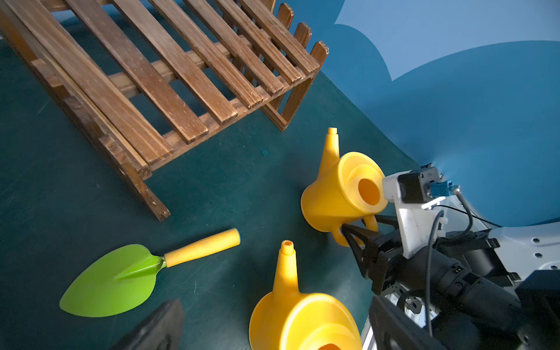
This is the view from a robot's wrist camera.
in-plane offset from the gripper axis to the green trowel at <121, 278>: Left: 17.7 cm, then down: 10.1 cm.
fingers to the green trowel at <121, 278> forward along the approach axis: 9.1 cm.
